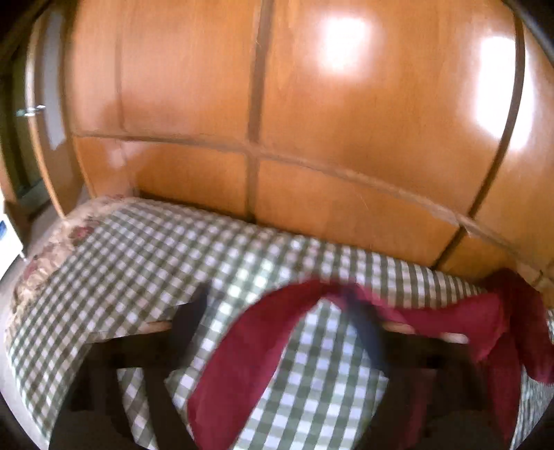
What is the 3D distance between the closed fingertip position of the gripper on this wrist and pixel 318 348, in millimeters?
129

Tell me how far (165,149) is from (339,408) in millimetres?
476

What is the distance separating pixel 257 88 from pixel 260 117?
1.74 inches

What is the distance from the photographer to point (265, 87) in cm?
23.9

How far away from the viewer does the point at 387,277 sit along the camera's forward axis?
0.29 metres

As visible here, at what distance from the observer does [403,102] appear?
197 mm

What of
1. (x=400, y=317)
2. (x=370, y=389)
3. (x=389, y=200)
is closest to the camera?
(x=370, y=389)

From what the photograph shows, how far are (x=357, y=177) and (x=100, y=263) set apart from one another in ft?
1.38

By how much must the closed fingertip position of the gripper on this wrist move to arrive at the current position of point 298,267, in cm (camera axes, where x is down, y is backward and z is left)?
(1.7, -16.9, -3.2)

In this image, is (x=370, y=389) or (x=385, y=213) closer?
(x=370, y=389)

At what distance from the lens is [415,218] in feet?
0.98

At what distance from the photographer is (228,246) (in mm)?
316

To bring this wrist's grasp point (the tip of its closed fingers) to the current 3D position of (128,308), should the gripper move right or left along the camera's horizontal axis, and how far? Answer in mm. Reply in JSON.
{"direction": "left", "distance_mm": 191}

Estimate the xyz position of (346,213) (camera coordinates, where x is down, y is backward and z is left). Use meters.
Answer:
(-0.028, -0.336, -0.116)

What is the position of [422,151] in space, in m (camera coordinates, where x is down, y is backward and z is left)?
(-0.109, -0.229, -0.202)

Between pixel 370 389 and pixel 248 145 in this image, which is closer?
pixel 370 389

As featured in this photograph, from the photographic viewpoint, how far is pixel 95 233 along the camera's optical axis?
29.4 centimetres

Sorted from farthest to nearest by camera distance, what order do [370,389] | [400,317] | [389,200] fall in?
[389,200] → [400,317] → [370,389]

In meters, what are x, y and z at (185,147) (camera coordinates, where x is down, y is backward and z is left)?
(-0.148, -0.336, 0.161)

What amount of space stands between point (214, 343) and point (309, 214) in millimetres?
247

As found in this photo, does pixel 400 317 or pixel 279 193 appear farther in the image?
pixel 279 193

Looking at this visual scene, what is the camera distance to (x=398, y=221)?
12.37 inches

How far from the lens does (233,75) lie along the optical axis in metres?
0.24

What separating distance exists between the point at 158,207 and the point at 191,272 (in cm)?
17.6

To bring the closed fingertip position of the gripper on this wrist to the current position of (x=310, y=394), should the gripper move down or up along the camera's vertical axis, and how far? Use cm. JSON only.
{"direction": "down", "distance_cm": 13.0}

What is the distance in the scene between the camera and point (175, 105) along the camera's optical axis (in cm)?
28.5

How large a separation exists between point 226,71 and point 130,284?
32.7 centimetres
